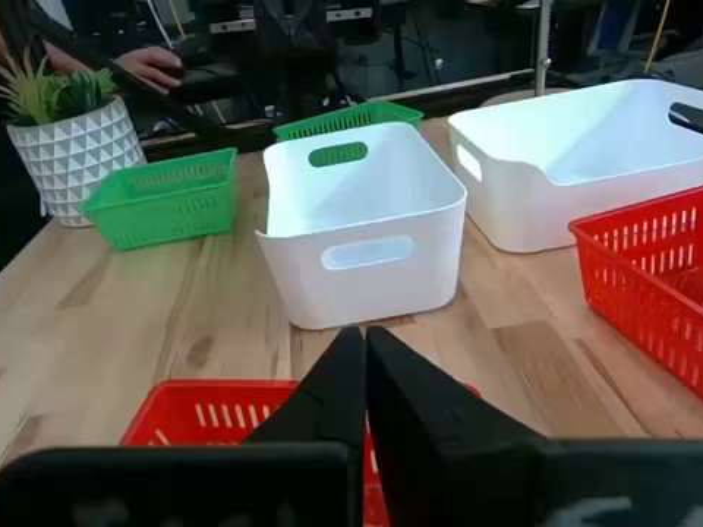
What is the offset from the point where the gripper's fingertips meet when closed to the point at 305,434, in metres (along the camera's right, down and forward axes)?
(-0.010, 0.003, -0.050)

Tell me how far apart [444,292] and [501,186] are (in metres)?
0.092

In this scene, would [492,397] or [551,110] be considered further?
[551,110]

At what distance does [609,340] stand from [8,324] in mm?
466

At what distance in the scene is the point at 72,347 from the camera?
35.4cm

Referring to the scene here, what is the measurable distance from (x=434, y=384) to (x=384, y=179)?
0.399 meters

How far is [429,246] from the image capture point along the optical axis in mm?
306

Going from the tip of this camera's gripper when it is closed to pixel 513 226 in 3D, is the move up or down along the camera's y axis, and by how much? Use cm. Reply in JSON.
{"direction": "up", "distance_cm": 4.7}

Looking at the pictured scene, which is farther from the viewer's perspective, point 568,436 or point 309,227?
point 309,227

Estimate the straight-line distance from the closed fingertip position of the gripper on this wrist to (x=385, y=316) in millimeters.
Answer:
231

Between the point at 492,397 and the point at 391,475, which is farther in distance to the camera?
the point at 492,397

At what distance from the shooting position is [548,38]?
22.52 inches

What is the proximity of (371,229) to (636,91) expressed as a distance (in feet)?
1.080

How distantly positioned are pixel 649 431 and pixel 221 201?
36.9 centimetres

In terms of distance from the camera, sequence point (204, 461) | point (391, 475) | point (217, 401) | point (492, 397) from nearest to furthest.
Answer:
point (204, 461), point (391, 475), point (217, 401), point (492, 397)

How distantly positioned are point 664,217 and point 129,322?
1.289 feet

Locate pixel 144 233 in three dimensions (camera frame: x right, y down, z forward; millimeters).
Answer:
(-206, -30, 459)

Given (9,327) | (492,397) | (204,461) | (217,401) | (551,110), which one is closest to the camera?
(204,461)

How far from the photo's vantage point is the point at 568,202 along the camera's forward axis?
358 mm

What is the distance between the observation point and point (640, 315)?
27.3 centimetres

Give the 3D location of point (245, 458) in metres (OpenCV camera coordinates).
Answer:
(-0.008, 0.014, 0.034)

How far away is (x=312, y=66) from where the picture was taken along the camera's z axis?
67.5cm

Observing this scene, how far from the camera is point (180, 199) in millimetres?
439

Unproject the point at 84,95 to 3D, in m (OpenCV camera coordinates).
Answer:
(-0.299, -0.188, 0.510)

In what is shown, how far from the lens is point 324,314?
32.7cm

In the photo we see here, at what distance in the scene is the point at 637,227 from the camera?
1.037 feet

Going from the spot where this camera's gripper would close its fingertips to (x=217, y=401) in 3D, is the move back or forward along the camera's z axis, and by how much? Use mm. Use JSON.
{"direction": "forward", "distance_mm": 122}
